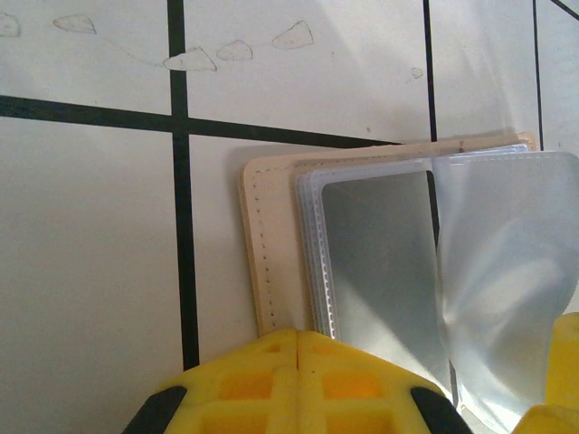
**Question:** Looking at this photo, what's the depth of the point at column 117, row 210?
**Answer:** 75 millimeters.

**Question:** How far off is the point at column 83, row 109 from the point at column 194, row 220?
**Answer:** My estimate is 32 millimeters.

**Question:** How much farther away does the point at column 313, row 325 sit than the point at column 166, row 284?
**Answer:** The point at column 313, row 325 is 21 millimeters farther back.

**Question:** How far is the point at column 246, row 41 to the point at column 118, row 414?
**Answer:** I'd say 94 millimeters.

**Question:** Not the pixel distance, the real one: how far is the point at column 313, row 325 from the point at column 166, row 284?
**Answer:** I'd say 43 millimeters.

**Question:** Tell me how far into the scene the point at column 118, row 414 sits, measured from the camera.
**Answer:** Approximately 74 millimeters.

